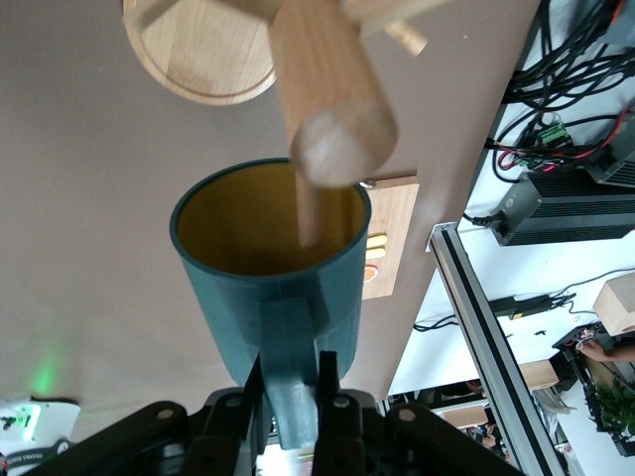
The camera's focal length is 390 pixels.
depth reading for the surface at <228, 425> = 105 millimeters.
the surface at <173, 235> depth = 143 millimeters.
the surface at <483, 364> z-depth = 510 millimeters.
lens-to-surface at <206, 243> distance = 176 millimeters.
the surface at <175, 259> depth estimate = 589 millimeters.
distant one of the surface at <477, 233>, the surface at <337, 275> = The surface at <477, 233>.
